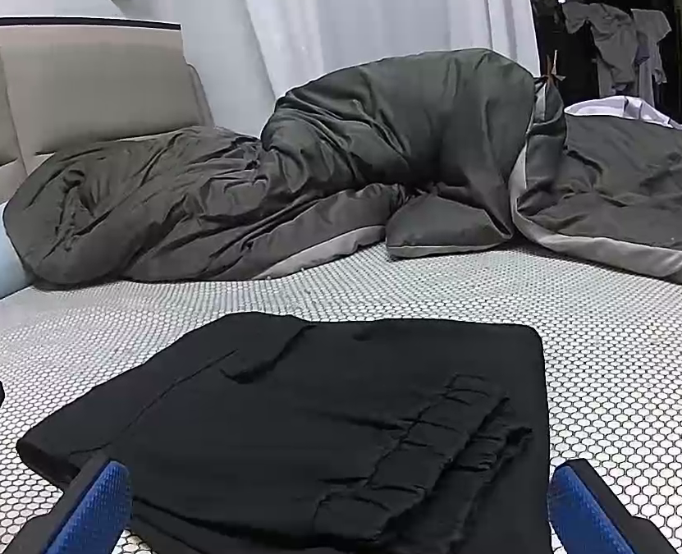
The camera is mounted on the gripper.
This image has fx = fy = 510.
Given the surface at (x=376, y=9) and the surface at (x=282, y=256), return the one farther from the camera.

The surface at (x=376, y=9)

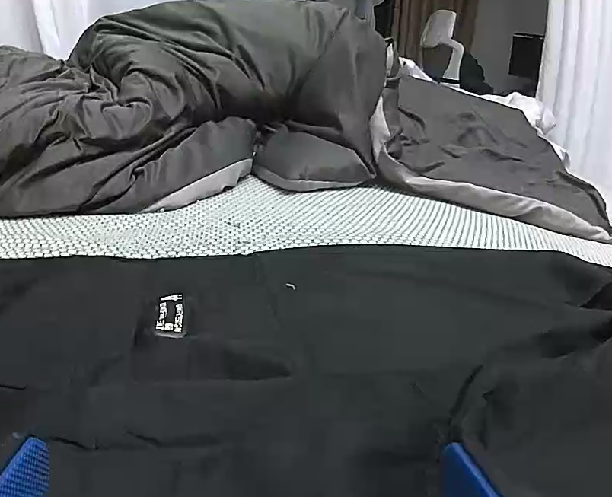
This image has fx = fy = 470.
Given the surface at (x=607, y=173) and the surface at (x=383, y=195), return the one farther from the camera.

The surface at (x=607, y=173)

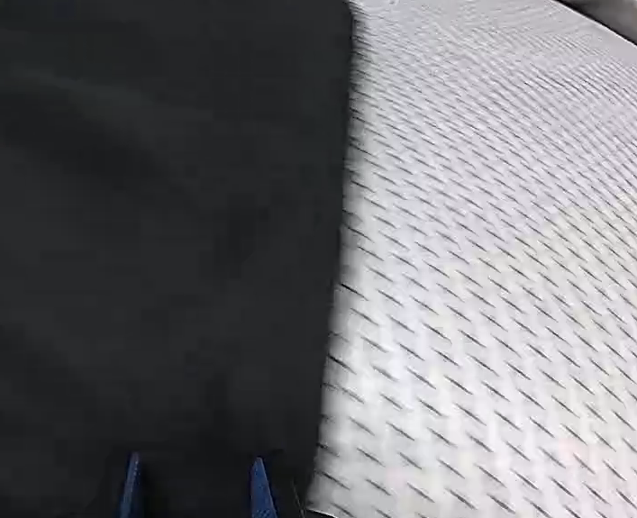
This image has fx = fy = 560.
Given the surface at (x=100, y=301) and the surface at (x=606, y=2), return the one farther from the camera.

The surface at (x=606, y=2)

